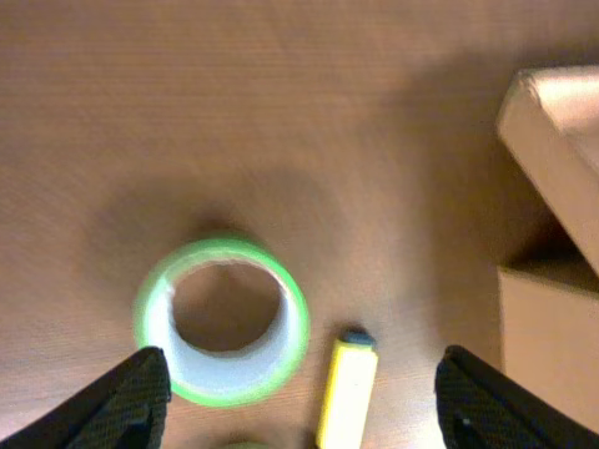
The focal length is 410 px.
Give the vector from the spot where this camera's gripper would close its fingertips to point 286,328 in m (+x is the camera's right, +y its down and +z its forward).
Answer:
(-0.010, 0.031, 0.159)

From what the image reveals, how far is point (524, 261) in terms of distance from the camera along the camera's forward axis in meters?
0.30

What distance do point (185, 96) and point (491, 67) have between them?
0.21 m

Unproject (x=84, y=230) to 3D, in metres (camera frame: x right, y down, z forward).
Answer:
(-0.133, 0.003, 0.254)

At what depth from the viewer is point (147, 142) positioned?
25.5 centimetres

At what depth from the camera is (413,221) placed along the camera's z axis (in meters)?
0.28

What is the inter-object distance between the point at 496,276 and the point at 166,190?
0.24 metres

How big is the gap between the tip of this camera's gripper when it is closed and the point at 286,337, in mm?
155

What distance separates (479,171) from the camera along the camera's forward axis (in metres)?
0.29

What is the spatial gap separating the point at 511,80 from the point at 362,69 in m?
0.11

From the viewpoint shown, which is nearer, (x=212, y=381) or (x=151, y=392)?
(x=151, y=392)

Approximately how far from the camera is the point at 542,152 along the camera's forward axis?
0.24 metres

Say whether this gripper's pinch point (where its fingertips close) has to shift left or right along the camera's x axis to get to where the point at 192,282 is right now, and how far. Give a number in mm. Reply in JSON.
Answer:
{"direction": "left", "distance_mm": 71}

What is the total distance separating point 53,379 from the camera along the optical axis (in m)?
0.26

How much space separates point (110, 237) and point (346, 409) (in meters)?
0.19

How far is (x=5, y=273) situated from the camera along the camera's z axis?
0.818ft

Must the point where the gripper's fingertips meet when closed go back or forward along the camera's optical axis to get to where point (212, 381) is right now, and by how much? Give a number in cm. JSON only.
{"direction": "forward", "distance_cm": 14.2}

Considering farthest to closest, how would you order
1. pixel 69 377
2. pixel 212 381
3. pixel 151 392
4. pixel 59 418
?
pixel 69 377, pixel 212 381, pixel 151 392, pixel 59 418

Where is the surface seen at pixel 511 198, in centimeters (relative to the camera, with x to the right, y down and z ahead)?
(15.5, -1.9, 29.2)

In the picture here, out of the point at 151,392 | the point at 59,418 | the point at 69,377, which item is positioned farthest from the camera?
the point at 69,377

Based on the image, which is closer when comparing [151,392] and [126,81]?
[151,392]

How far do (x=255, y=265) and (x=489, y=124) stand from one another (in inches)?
7.61

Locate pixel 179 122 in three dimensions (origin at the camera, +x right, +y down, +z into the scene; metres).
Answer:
(-0.076, -0.064, 0.256)

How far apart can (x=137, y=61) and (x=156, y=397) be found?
0.729 feet

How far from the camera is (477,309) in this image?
296 millimetres

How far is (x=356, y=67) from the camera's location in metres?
0.27

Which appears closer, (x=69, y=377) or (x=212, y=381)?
(x=212, y=381)
